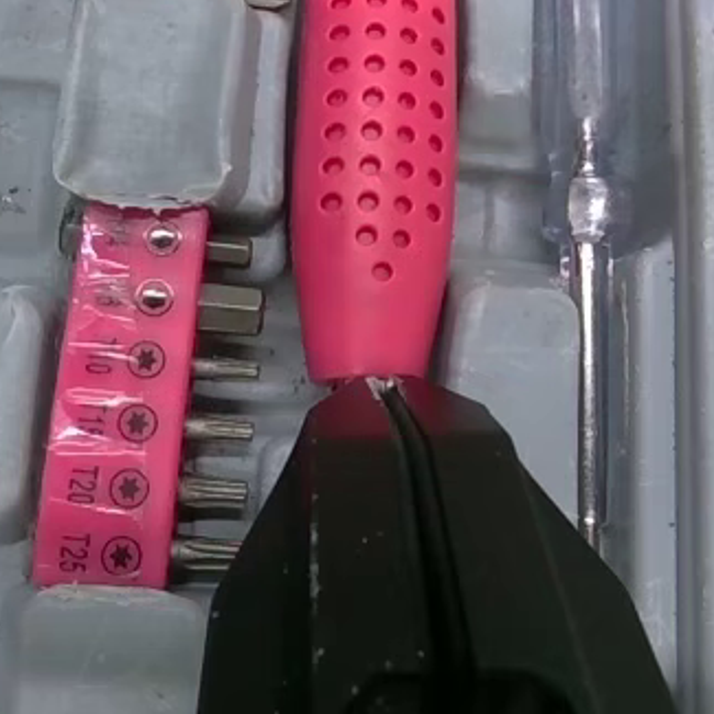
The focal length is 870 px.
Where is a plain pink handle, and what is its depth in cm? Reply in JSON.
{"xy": [374, 159], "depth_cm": 10.4}
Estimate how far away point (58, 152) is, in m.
0.097
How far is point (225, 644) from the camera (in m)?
0.063
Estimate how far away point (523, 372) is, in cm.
10.1
